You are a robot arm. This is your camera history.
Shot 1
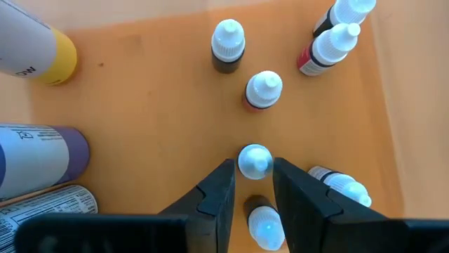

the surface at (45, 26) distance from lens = 120 millimeters
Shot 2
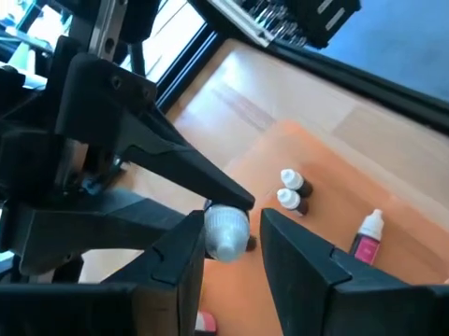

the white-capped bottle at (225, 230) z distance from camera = 109 millimeters
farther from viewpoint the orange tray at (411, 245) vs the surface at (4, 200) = the orange tray at (411, 245)
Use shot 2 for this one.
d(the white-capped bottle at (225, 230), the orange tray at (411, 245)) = 209 millimeters
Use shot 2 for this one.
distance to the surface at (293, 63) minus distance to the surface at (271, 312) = 125 millimeters
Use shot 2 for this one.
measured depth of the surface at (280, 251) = 88 millimeters
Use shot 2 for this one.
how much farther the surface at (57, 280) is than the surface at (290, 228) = 80 millimeters
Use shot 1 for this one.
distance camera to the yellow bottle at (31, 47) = 112 millimeters
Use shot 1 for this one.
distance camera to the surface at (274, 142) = 149 millimeters
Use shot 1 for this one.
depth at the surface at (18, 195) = 97 millimeters
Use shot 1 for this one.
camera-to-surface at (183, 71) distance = 148 millimeters
